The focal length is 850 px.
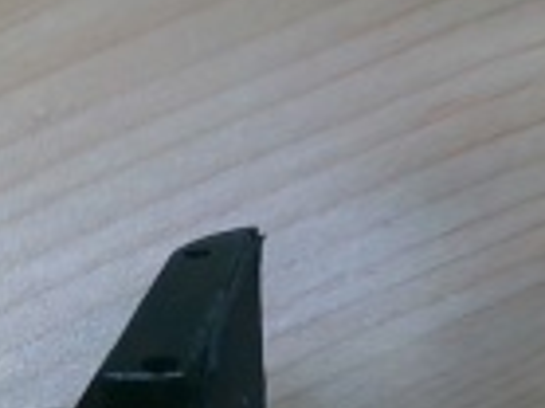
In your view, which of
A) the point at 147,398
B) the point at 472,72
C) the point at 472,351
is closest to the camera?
the point at 147,398

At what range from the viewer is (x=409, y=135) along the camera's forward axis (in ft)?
0.444

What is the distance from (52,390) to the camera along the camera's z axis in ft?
0.389

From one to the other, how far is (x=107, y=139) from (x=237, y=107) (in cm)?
2.1

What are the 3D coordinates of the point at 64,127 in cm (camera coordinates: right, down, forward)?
(-3.2, -1.2, 13.8)

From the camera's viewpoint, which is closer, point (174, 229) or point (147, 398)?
point (147, 398)

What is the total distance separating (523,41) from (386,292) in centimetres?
5.2

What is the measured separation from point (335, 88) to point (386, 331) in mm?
42

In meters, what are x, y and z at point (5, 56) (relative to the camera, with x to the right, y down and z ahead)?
(-0.043, -0.024, 0.145)

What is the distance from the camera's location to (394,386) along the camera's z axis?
4.58 inches

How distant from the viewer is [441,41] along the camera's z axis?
0.143 m

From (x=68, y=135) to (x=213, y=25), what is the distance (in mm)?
31

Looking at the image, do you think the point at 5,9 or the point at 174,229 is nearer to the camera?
the point at 174,229

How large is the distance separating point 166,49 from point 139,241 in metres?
0.035

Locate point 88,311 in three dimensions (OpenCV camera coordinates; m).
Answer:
(-0.026, 0.016, 0.124)

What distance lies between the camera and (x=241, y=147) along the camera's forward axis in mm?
136

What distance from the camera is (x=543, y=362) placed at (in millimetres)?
117

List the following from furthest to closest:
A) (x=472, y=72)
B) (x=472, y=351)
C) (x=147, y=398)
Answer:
(x=472, y=72), (x=472, y=351), (x=147, y=398)

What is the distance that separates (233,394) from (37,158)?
0.067m

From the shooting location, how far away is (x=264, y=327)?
12.1cm

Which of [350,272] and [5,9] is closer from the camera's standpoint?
[350,272]

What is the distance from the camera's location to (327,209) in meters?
0.130

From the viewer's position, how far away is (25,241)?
129 millimetres
